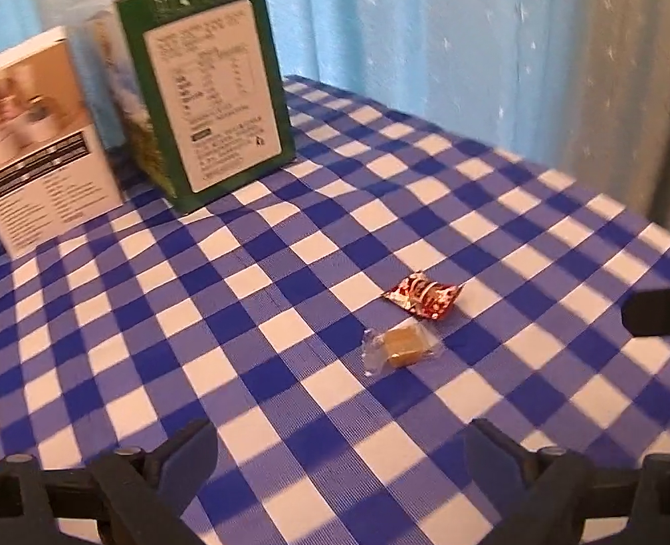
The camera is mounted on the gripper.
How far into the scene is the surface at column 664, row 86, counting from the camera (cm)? Around 88.3 centimeters.
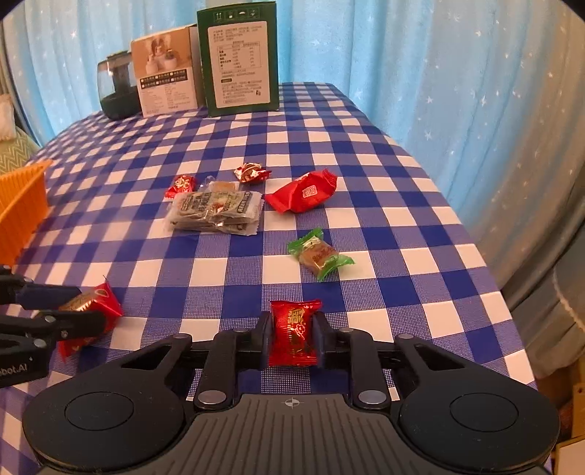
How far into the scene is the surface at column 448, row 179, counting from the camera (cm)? Around 74.2 centimeters.
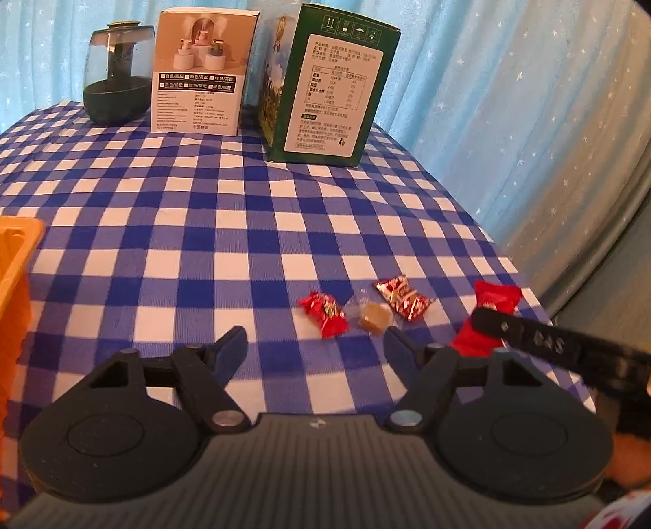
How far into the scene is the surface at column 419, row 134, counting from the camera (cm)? Around 69.9 centimeters.
